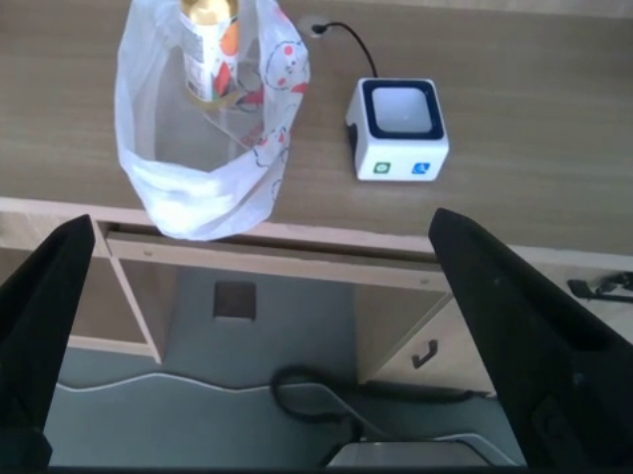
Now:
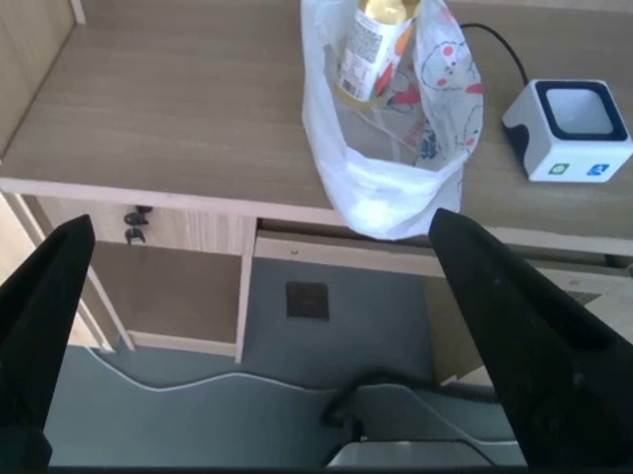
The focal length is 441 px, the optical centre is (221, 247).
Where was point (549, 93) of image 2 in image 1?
[376, 92]
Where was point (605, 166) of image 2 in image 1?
[427, 165]
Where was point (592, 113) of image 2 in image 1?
[421, 111]
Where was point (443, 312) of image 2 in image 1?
[363, 311]
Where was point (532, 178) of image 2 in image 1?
[360, 177]
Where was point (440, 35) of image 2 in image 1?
[279, 34]
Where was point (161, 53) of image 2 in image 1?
[25, 56]
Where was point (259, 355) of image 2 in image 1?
[184, 355]
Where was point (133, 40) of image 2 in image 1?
[0, 43]
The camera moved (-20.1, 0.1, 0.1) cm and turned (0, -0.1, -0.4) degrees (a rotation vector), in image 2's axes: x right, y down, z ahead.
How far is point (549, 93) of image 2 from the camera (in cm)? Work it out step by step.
In image 1: (376, 92)
Lens distortion: small
Without the rotation = (376, 92) rotated by (0, 0.1, 0.4) degrees = (378, 93)
Disparity in x = 378 − 549 = -171 px
Pixels from centre = 378 − 221 = 157 px
Depth = (focal length × move right − pixels from centre × move ahead) / disparity = (441 × (-20.1) − 157 × 0.1) / (-171) = (-8864.1 − 15.7) / (-171) = -8879.8 / (-171) = 51.9 cm
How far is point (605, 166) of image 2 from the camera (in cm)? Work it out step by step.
In image 1: (427, 165)
Lens distortion: small
Without the rotation = (427, 165) rotated by (0, 0.1, 0.4) degrees = (429, 166)
Disparity in x = 429 − 605 = -176 px
Pixels from centre = 429 − 221 = 208 px
Depth = (focal length × move right − pixels from centre × move ahead) / disparity = (441 × (-20.1) − 208 × 0.1) / (-176) = (-8864.1 − 20.8) / (-176) = -8884.9 / (-176) = 50.5 cm
